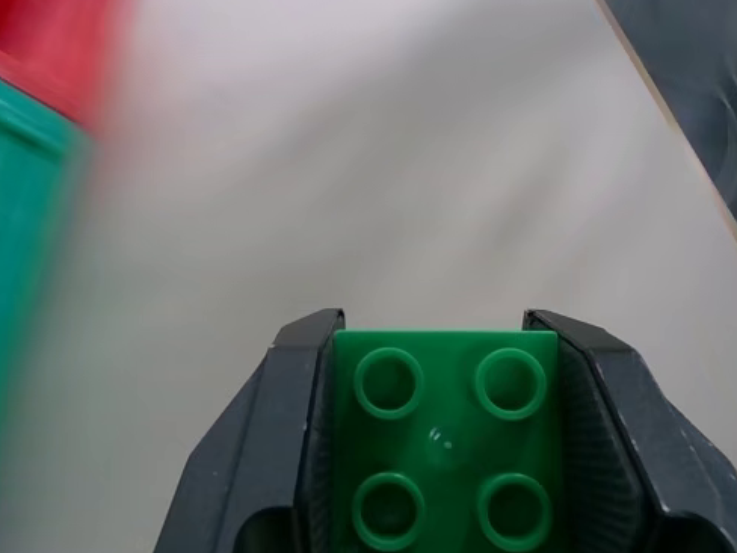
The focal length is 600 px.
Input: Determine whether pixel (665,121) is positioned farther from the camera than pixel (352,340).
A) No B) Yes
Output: B) Yes
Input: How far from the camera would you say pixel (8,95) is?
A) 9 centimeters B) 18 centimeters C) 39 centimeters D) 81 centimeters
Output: B) 18 centimeters
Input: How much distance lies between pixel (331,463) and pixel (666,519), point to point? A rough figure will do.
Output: 4 centimeters
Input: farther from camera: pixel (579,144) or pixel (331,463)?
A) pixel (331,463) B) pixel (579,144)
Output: B) pixel (579,144)
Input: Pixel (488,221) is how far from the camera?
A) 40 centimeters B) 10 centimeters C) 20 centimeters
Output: C) 20 centimeters
